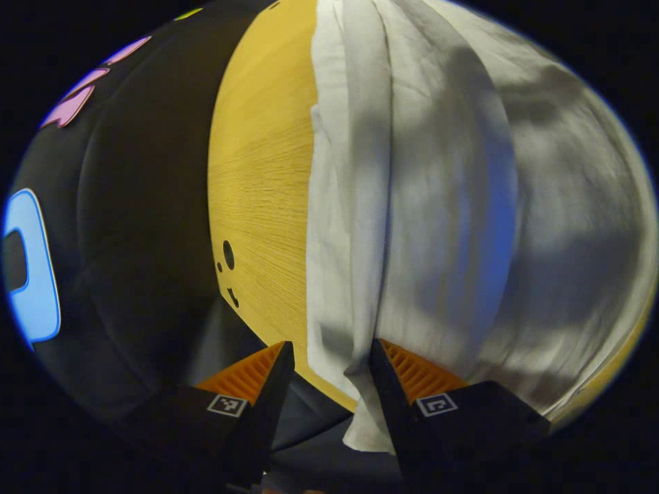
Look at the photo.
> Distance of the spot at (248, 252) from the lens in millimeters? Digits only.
278
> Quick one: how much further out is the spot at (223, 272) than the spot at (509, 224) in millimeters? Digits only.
335
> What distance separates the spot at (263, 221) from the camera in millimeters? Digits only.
230
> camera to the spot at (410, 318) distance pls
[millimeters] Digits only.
110
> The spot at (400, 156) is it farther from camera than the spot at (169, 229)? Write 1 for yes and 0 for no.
0
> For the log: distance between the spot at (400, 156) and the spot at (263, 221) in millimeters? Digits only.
172
